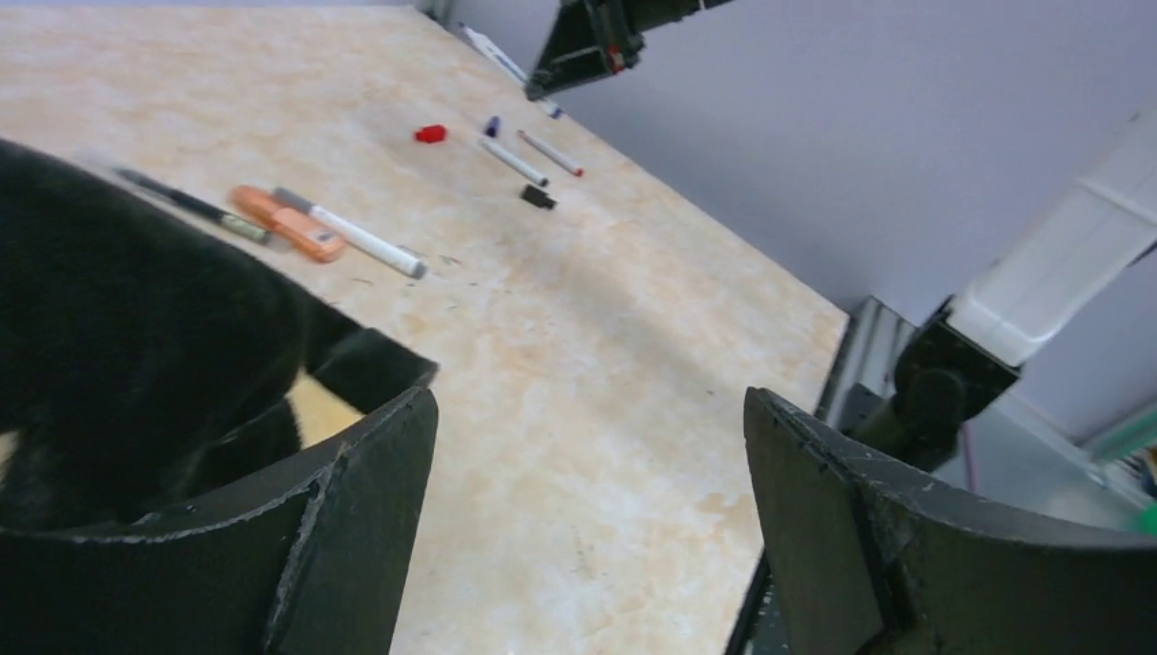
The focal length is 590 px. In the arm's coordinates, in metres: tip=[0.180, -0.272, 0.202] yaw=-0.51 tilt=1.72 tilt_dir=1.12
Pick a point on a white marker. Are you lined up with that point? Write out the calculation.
White marker: at (388, 253)
Going straight down, the gripper lands: below the picture
Error right in the picture ≈ -0.087 m
Error up in the picture ≈ 0.260 m
Picture right, in the arm's axes = (cos(yaw), sin(yaw)) = (cos(-0.51), sin(-0.51)) = (0.873, -0.488)
Picture up, in the arm's axes = (-sin(yaw), cos(yaw)) = (0.488, 0.873)
Move = error right × picture right + error up × picture up = -0.087 × (0.873, -0.488) + 0.260 × (0.488, 0.873) = (0.051, 0.269) m
New position = tip + move = (0.180, -0.272) + (0.051, 0.269) = (0.231, -0.003) m
Length of the move = √(0.051² + 0.269²) = 0.274 m
Lined up (within 0.02 m)? 0.274 ≥ 0.02, so no
